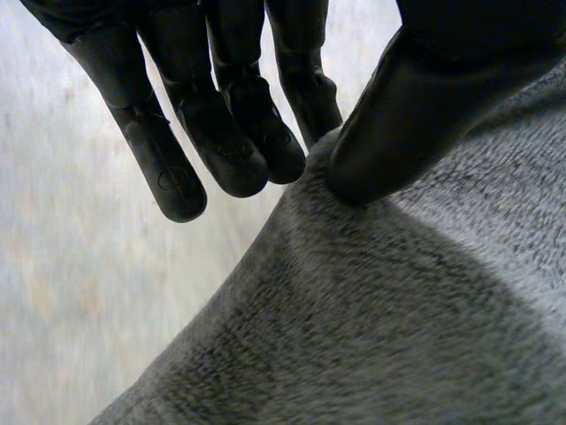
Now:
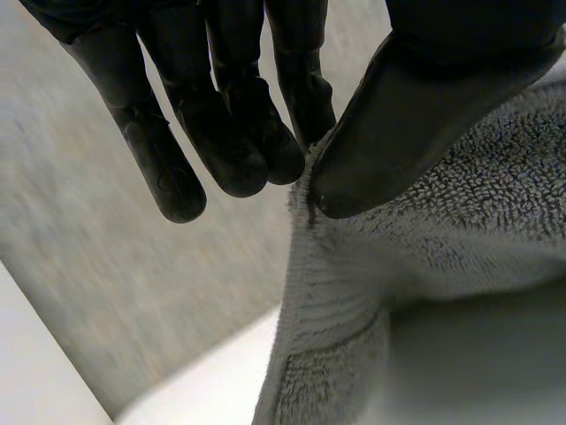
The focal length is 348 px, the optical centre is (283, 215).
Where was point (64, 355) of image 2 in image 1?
out of view
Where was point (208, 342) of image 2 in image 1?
out of view
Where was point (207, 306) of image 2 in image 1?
out of view
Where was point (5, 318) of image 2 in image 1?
out of view
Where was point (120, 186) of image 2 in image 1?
[21, 397]
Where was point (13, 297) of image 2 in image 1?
out of view
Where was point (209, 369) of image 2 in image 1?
out of view
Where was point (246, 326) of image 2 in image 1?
out of view
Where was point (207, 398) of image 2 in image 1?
out of view
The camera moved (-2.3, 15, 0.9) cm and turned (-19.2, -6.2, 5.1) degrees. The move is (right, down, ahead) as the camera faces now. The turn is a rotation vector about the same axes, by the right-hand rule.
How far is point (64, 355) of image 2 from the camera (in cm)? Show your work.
Same point in image 1: out of view, so can't triangulate
Estimated depth ≈ 52.8 cm
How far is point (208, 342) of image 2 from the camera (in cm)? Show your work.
Same point in image 1: out of view, so can't triangulate
Estimated depth ≈ 59.1 cm
